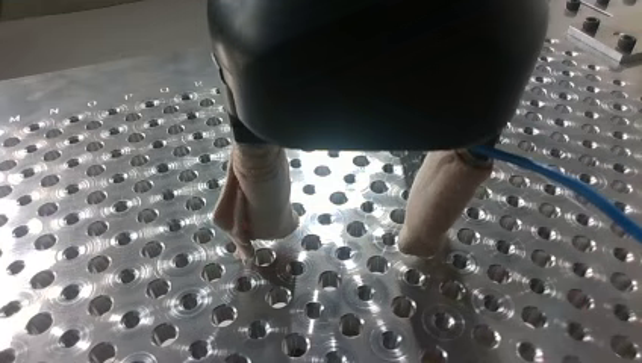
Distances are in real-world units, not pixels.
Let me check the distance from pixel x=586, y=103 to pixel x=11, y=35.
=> Estimated: 219.1cm.
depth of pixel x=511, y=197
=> 20.2cm or so.
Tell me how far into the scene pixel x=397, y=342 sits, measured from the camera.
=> It's roughly 15.2cm from the lens.
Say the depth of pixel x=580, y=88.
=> Maybe 26.7cm.
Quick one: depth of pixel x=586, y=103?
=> Its depth is about 25.9cm.
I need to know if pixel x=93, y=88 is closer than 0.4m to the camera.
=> yes
